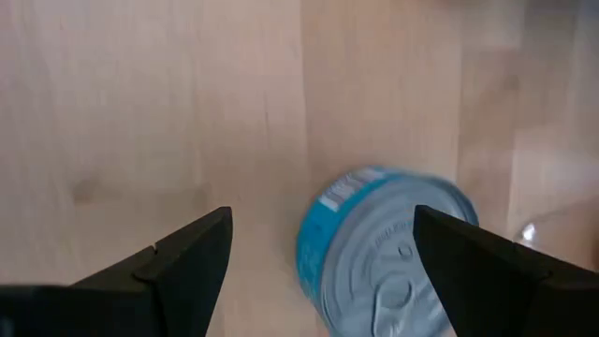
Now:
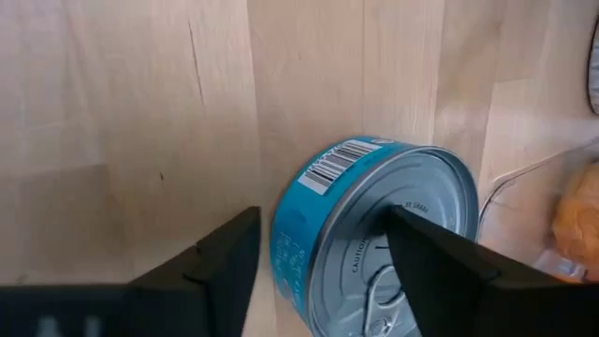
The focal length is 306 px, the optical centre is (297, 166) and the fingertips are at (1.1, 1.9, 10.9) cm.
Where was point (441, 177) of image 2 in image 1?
[443, 203]
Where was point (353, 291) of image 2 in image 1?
[362, 293]
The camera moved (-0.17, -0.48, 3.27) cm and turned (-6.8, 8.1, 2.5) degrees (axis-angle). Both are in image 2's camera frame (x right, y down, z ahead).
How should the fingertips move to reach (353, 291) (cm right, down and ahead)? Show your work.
In image 1: (362, 293)
Lens distortion: small
Corrected for the turn = (362, 293) rotated by (6.8, -8.1, -2.5) degrees = (320, 248)
Parallax in y = 248 − 291 = -43 px
Pixels from centre = 248 − 166 = 82 px
Depth = (focal length × move down − pixels from centre × move ahead) ÷ parallax = (306 × (-0.48) − 82 × 3.27) ÷ (-43) = (-146.88 − 268.14) ÷ (-43) = -415.02 ÷ (-43) = 9.7 cm
Right of the camera = (x − centre x) × depth ÷ focal length = (353 − 297) × 9.7 ÷ 306 = 1.8 cm
Down from the camera = (y − centre y) × depth ÷ focal length = (291 − 166) × 9.7 ÷ 306 = 4.0 cm
From the fingertips = (right, down, depth) − fingertips = (1.8, 4.0, 9.7) − (1.1, 1.9, 10.9) = (0.7, 2.1, -1.2) cm
Between the fingers? maybe
